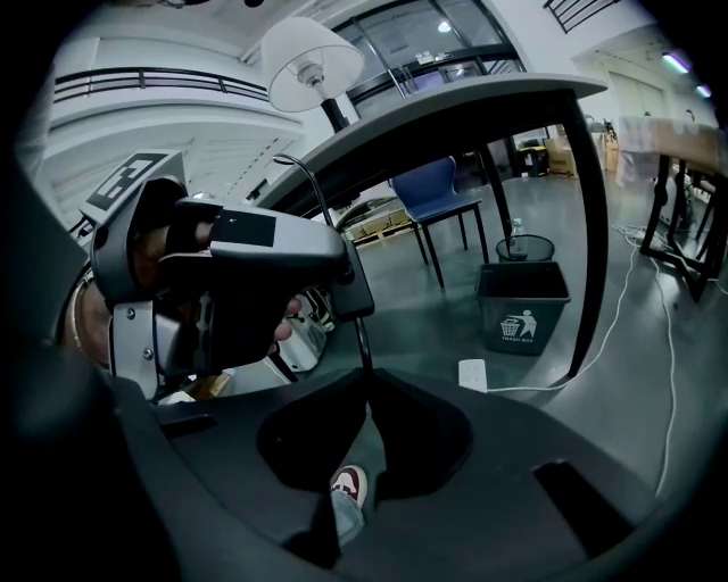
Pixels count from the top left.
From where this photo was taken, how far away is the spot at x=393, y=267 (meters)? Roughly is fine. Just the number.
1.48
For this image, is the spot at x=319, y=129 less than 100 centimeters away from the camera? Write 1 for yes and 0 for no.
0
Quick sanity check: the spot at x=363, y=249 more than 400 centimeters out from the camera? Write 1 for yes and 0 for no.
0
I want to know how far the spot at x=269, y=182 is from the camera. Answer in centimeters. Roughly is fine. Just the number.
335
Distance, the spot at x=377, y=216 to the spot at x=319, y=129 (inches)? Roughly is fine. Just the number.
93
